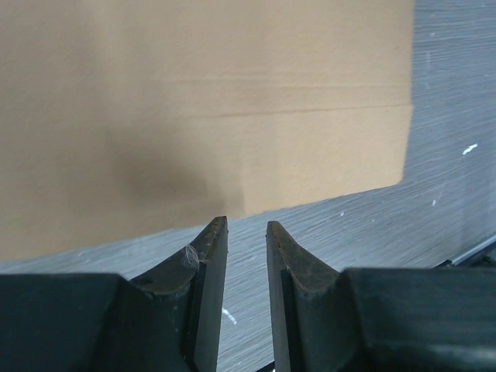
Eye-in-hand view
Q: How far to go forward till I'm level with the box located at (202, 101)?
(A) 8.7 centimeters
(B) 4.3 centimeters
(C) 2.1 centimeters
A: (B)
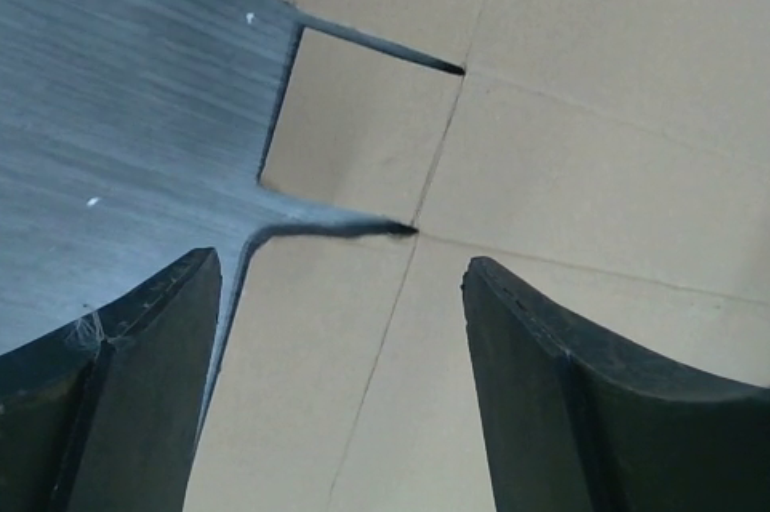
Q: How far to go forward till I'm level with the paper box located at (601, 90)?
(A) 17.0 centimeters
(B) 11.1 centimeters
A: (B)
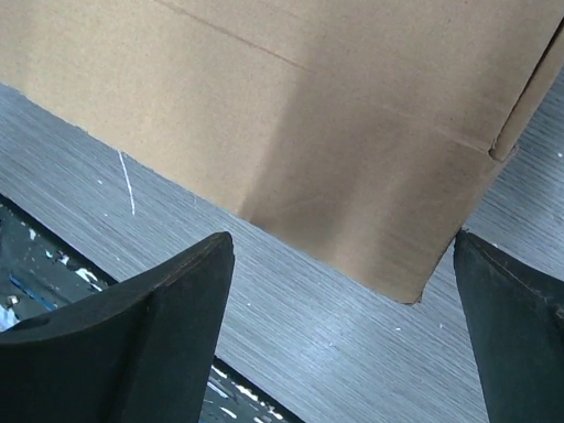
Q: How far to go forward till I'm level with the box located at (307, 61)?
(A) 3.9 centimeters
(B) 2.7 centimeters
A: (B)
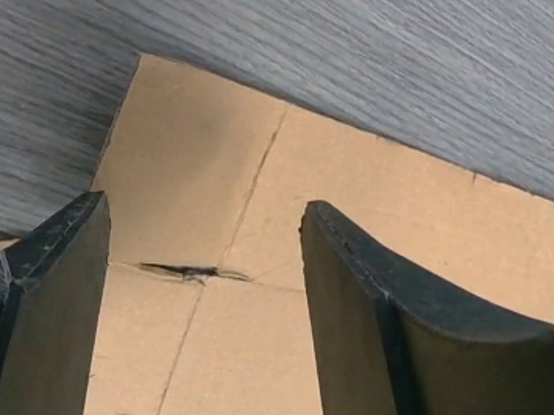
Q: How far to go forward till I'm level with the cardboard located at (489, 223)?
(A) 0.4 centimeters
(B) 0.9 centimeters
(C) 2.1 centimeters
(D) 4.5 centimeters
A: (D)
